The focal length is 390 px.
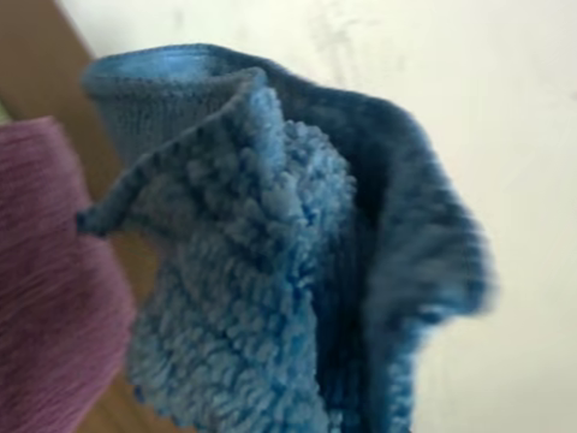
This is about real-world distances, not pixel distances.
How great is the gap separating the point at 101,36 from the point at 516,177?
0.326 meters

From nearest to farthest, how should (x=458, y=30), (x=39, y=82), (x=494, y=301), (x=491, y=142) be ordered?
(x=39, y=82)
(x=458, y=30)
(x=491, y=142)
(x=494, y=301)

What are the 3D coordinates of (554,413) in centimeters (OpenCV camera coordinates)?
(33.5, 24.8, 46.8)

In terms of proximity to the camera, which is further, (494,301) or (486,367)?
(486,367)

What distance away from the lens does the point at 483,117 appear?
282 mm

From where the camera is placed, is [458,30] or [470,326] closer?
[458,30]

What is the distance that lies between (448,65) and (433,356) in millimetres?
326

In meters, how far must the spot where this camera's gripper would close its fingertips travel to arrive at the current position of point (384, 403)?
0.035

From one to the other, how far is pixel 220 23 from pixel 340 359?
0.879 ft

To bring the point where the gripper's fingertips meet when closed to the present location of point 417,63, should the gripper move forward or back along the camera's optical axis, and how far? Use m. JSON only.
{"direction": "forward", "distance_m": 0.175}

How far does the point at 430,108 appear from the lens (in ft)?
0.937

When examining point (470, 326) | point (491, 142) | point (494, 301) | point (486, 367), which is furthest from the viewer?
point (486, 367)

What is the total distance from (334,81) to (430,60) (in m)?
0.069

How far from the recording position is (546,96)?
0.265 m

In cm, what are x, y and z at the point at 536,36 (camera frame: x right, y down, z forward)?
(16.5, -11.9, 24.8)

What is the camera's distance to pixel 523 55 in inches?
10.04

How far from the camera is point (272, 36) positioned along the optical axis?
0.905 ft

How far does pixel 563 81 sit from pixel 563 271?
17.9 cm

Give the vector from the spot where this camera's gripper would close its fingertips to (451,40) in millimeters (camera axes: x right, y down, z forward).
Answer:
(106, -154, 164)

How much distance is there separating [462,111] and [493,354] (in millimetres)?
290

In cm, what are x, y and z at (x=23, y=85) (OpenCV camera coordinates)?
(-14.7, -7.2, 22.4)

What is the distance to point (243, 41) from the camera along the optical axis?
0.281 meters

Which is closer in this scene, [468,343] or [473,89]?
[473,89]

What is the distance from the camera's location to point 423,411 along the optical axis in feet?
1.675

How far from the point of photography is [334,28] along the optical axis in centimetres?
26.8

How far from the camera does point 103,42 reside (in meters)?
0.277

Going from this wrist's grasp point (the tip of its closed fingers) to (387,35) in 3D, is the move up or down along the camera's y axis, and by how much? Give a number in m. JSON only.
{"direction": "up", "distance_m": 0.159}
